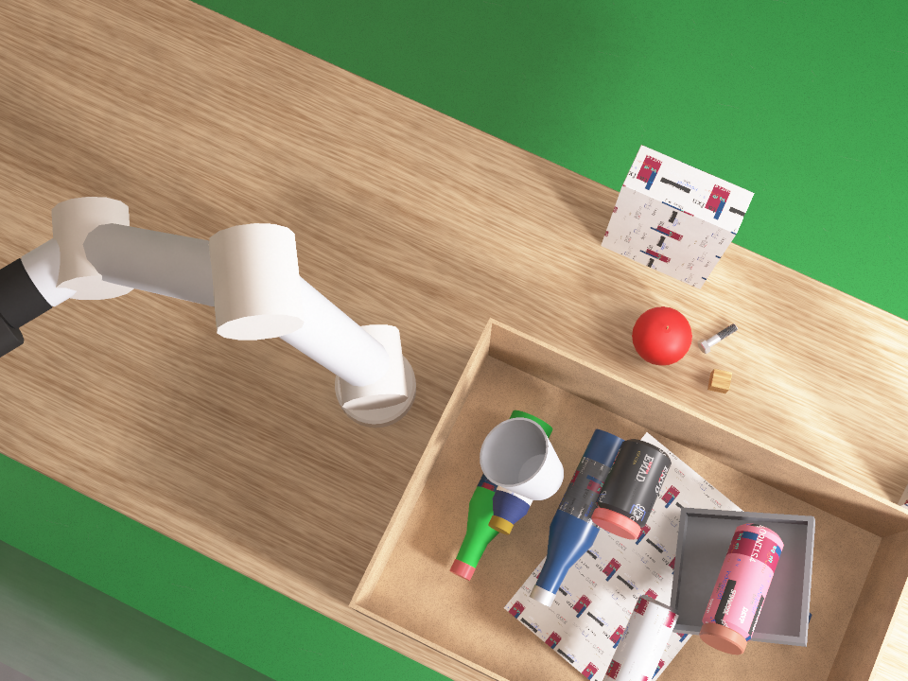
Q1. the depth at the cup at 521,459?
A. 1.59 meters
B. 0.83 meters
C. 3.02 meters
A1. A

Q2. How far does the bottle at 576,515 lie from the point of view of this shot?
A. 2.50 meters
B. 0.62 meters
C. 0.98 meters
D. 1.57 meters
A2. D

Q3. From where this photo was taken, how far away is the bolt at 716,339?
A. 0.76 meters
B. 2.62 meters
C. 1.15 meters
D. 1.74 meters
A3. D

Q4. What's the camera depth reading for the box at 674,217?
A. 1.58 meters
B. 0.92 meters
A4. A

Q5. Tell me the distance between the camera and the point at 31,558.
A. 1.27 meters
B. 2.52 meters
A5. B

